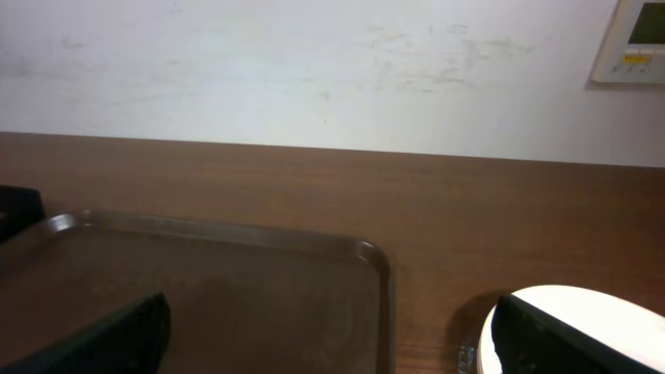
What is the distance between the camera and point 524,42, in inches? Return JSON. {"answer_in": 20.3}
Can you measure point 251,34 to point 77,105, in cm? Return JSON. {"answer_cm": 38.3}
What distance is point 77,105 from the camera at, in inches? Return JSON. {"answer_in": 25.4}
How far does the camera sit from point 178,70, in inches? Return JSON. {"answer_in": 23.4}
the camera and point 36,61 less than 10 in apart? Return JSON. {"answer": false}
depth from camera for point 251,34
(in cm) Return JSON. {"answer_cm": 55.4}
